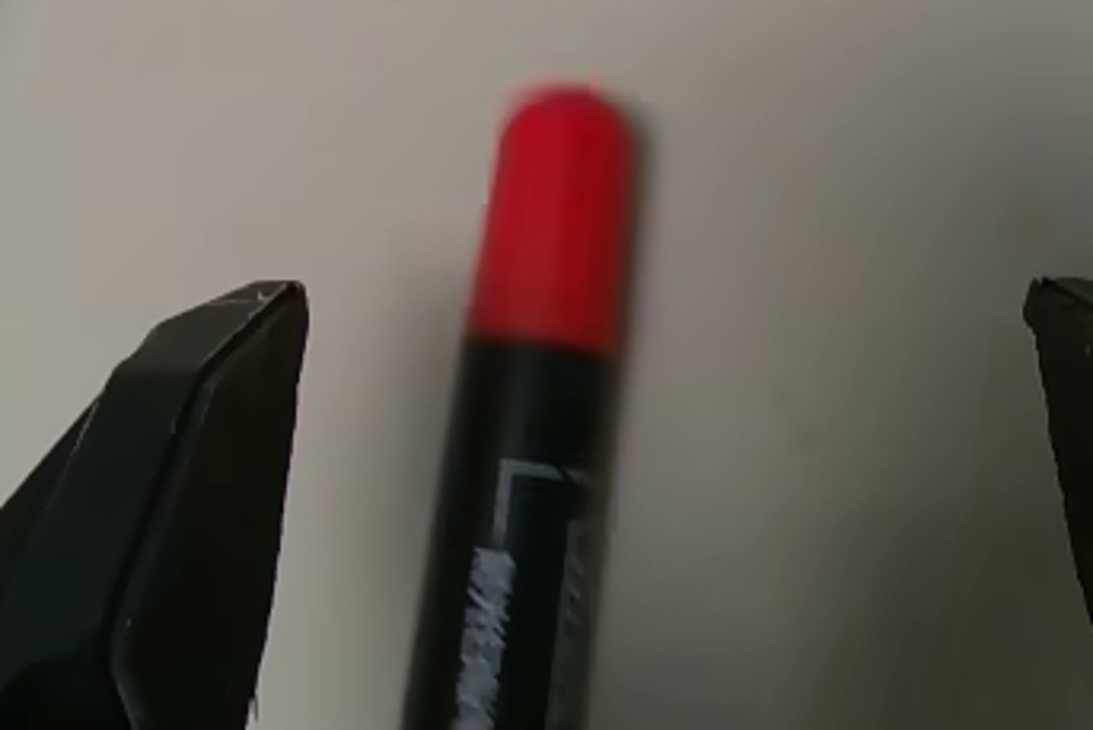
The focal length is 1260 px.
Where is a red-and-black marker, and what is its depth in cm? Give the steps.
Position in the image: (495, 699)
Edge pixels: (450, 432), (602, 451)
Size in the image = sqrt((602 - 450)^2 + (451 - 432)^2) = 153 px
True size: about 1.8 cm
Distance from the camera = focal length * true size / size in the image = 1260 * 1.8 / 153 = 14.8 cm
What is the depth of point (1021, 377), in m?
0.15
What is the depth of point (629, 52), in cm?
16.8
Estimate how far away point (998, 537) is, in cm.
14.8
